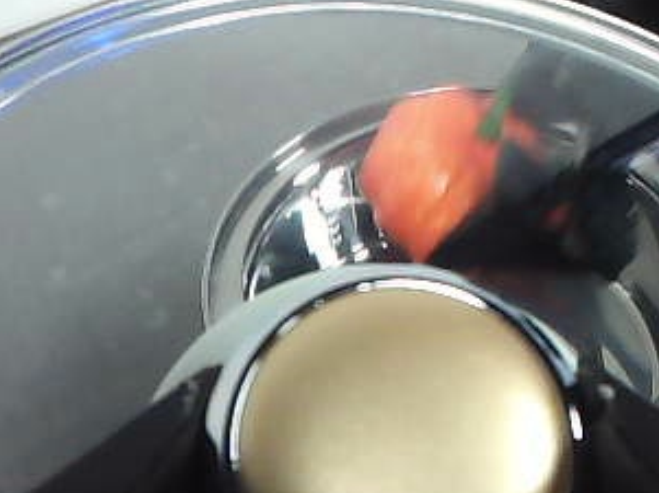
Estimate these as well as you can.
- pixel (14, 191) distance to camera (centimeters): 20.1
- depth of pixel (620, 110) (centimeters): 21.4
- pixel (572, 196) vs pixel (185, 29) farther: pixel (572, 196)
- depth reading for the pumpkin at (430, 167) (centimeters): 22.5
- distance camera to pixel (47, 178) (centimeters): 20.3
